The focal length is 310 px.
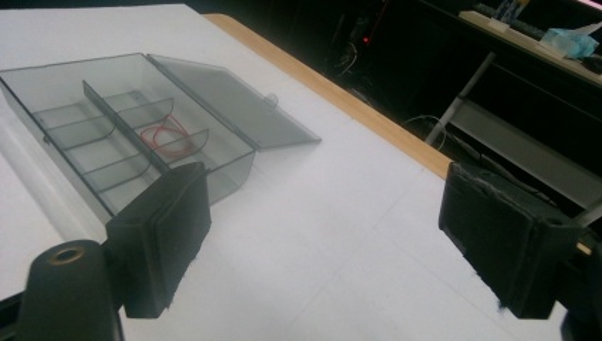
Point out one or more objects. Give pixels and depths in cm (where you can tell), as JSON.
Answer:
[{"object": "band", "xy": [166, 138]}, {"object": "box", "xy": [129, 135], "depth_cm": 28.0}]

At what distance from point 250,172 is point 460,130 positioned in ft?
5.714

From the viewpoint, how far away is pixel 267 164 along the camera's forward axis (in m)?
0.325

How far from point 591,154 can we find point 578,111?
20.2 centimetres

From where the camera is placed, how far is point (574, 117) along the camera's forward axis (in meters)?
1.307

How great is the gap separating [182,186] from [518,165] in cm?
182.6

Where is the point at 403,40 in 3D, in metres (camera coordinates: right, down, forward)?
(0.573, -0.718, 1.702)

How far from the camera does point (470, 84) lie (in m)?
1.465

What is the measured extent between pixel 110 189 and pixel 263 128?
174 mm

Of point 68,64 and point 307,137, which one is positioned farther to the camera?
point 307,137

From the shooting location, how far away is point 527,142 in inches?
57.78

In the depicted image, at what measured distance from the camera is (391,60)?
180.9 centimetres

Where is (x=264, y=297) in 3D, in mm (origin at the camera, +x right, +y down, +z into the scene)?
(-26, 92, 222)

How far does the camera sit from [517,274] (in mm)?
70

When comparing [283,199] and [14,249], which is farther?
[283,199]

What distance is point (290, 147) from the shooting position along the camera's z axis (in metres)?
0.351

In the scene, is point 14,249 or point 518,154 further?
point 518,154

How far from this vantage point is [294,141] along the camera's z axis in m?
0.364
